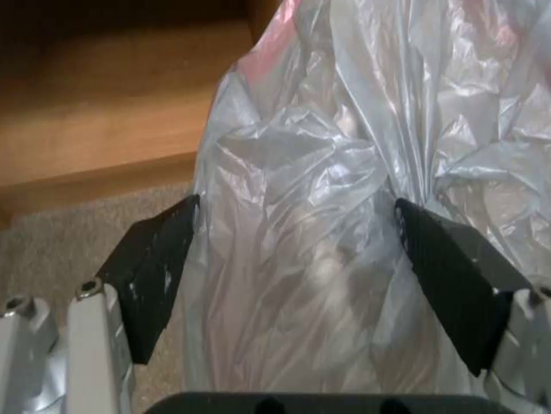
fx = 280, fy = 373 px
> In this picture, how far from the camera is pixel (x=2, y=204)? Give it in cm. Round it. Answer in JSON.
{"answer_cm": 34}
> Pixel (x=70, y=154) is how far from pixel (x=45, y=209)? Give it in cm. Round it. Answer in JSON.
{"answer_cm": 8}
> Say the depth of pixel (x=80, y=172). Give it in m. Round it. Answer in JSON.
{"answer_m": 0.33}
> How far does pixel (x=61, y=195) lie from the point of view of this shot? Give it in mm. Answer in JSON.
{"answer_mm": 356}
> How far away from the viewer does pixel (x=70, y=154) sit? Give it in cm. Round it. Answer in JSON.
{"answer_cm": 34}
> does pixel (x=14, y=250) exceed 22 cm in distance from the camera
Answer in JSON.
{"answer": true}
